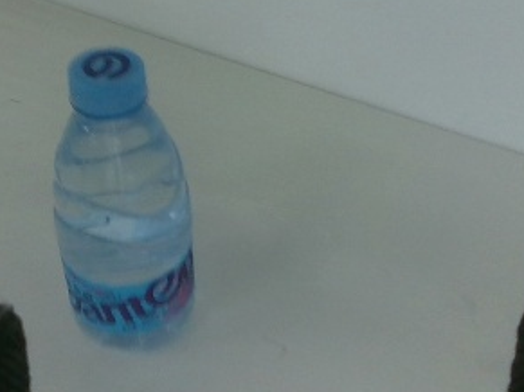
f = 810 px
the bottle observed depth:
13 inches
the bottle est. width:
2 inches
